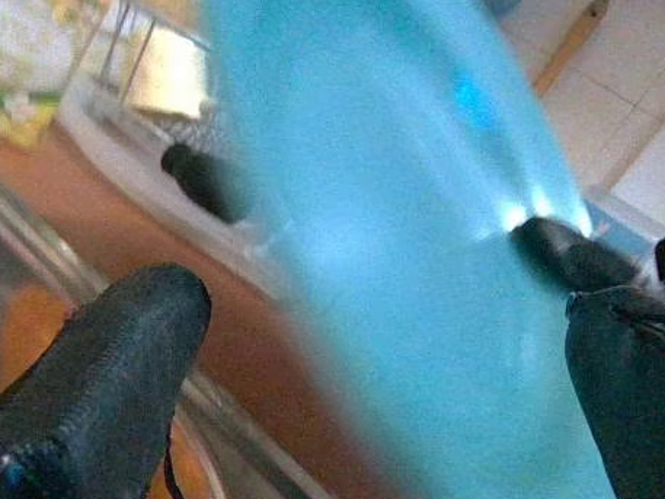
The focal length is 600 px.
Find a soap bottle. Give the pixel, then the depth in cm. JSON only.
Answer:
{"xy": [8, 51], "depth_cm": 35.6}

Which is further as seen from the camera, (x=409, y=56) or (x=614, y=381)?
(x=409, y=56)

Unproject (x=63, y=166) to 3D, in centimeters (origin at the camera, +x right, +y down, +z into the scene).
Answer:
(-19.1, -5.9, 41.5)

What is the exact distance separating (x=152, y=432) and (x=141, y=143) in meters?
0.425

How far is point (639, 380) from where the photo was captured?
0.081 meters

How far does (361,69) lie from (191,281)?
0.435 feet

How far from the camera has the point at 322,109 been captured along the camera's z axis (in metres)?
0.182

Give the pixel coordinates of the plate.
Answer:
[383, 240]

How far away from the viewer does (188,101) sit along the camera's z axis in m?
0.515

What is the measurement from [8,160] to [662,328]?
388mm

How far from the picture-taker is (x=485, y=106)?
244 mm

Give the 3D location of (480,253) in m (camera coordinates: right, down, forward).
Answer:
(0.058, 0.002, 0.230)

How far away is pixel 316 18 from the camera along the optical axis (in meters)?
0.189

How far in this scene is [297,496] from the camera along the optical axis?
0.241 m

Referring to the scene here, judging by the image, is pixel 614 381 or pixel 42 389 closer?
pixel 42 389

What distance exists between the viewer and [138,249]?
1.225 feet

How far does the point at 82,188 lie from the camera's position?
402mm

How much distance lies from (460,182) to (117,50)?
0.406m

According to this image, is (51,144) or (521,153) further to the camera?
(51,144)
